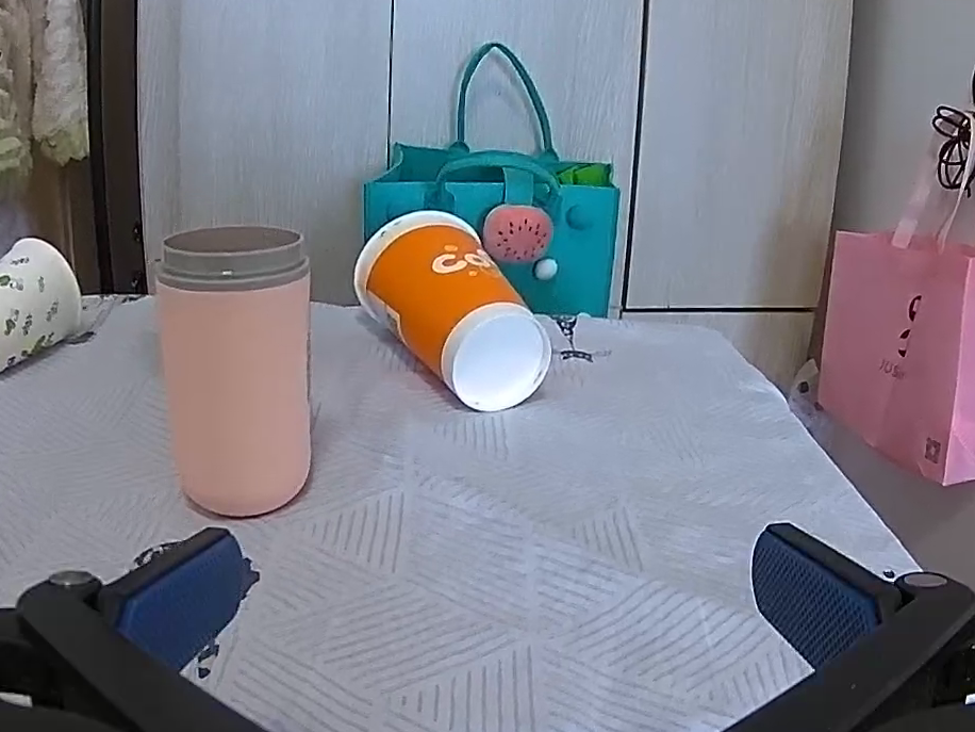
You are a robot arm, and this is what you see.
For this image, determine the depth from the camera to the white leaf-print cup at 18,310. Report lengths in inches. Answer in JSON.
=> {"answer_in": 16.2}
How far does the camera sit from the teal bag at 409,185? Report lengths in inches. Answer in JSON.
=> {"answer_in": 34.0}
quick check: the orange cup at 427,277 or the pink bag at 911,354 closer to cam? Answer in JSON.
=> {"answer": "orange cup"}
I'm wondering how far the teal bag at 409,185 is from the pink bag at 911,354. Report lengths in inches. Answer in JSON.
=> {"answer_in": 24.2}
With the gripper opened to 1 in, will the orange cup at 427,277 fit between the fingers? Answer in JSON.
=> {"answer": false}
